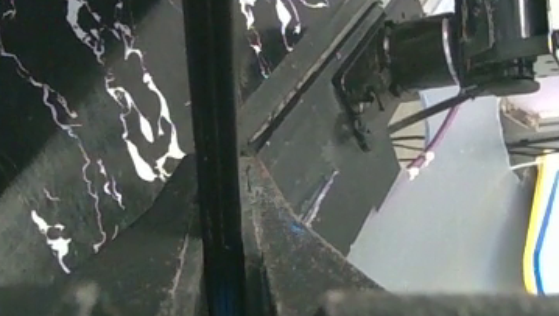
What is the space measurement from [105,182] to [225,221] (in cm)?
24.6

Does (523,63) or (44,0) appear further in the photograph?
(523,63)

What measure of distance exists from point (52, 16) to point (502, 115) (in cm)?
68.7

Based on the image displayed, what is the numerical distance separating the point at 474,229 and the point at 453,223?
5.6 centimetres

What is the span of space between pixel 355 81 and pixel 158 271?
0.470 m

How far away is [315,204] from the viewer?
48.2 centimetres

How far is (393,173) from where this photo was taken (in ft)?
1.929

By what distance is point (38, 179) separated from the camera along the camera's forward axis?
0.958 ft

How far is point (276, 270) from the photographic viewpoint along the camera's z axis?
0.083 metres

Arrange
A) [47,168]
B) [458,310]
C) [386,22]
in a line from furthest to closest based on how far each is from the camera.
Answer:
[386,22]
[47,168]
[458,310]

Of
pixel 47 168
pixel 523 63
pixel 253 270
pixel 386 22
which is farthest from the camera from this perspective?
pixel 386 22

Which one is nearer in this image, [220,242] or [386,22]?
[220,242]

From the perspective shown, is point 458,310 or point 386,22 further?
point 386,22

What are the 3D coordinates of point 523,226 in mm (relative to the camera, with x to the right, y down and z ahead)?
(313, 86, 900)

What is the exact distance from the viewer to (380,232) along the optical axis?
56.1cm

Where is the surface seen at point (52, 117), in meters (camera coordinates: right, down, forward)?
(-0.103, -0.018, 0.300)

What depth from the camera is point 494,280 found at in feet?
2.580

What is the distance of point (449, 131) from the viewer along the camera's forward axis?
71.5 centimetres

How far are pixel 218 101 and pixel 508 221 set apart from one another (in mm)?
819

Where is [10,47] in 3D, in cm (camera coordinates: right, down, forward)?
(-11.8, -4.8, 28.4)

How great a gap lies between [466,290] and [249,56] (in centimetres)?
40.2

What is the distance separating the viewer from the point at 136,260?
0.282 feet

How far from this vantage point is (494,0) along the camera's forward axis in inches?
19.88
